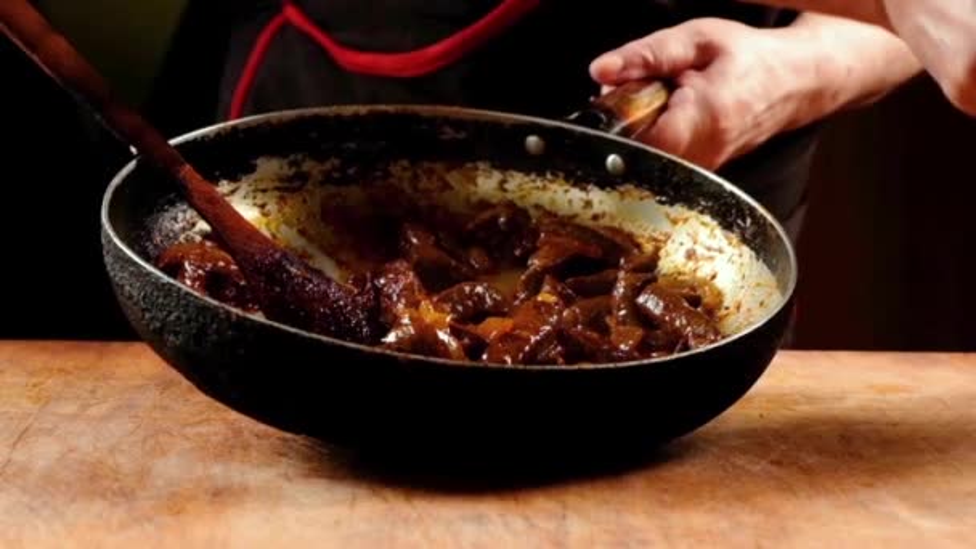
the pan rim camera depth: 0.985 metres
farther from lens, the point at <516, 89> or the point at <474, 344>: the point at <516, 89>
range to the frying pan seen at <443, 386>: 0.782 metres
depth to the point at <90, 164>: 1.332 metres
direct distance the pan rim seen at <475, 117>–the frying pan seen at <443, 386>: 0.229 metres
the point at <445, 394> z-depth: 0.784 metres
